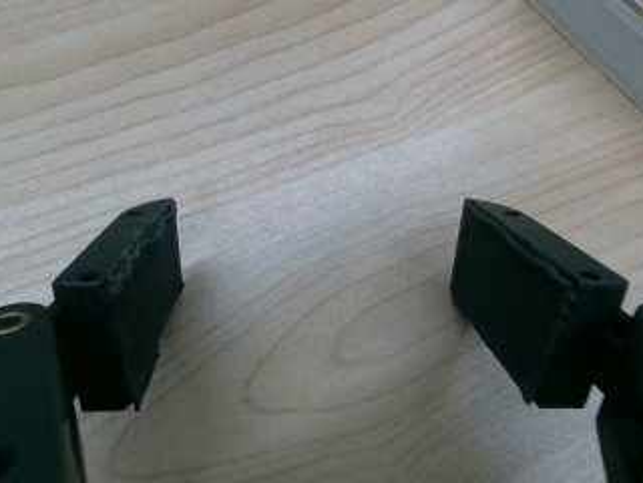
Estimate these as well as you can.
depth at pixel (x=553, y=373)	7.2cm
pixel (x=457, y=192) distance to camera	12.1cm
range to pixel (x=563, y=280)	6.9cm
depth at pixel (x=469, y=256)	9.3cm
